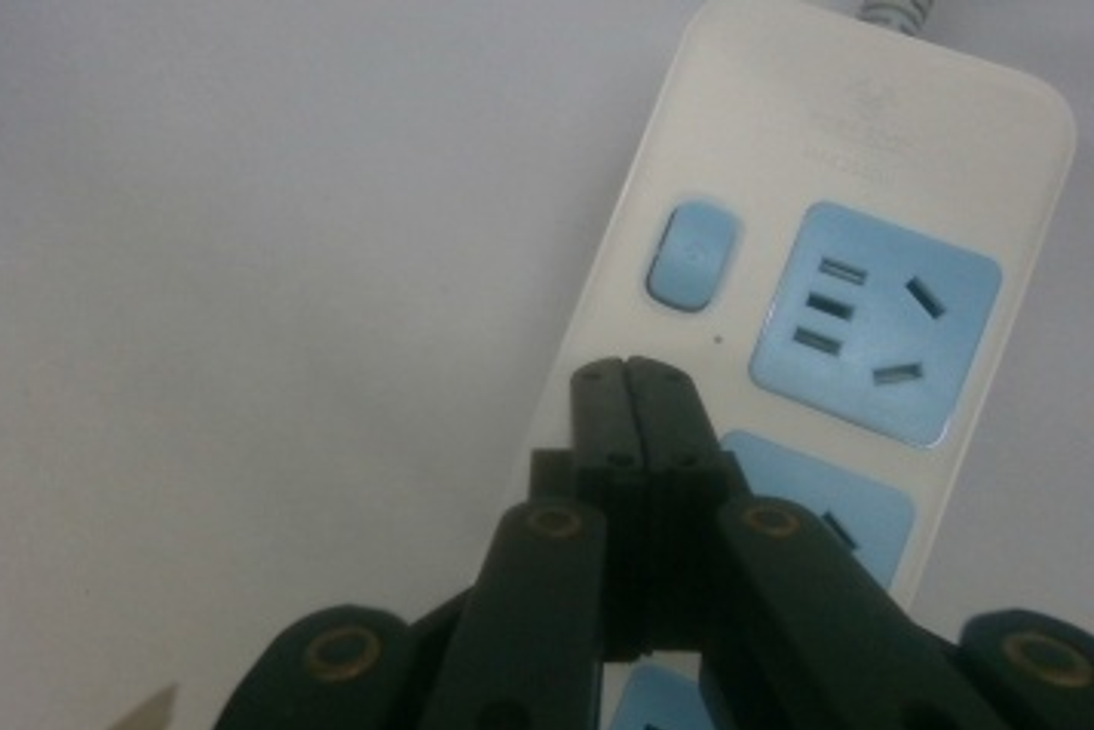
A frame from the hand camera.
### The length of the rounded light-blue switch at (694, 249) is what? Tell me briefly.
That's around 0.8 inches.

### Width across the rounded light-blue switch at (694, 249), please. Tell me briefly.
Just about 0.5 inches.

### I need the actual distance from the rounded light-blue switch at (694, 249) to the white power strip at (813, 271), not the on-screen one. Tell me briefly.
My estimate is 0.8 inches.

